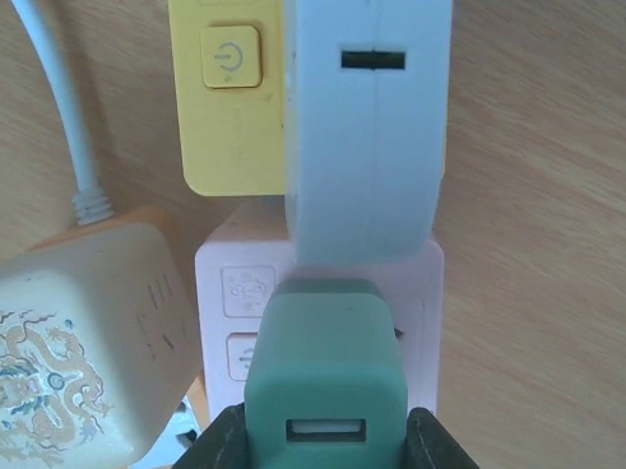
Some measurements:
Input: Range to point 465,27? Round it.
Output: Maybe 18 centimetres.
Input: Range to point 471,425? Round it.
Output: Maybe 22 centimetres.
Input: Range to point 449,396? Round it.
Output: Maybe 22 centimetres.
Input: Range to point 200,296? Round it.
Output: Maybe 12 centimetres.
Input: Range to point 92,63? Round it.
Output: Maybe 19 centimetres.
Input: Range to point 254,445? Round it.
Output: Maybe 8 centimetres.
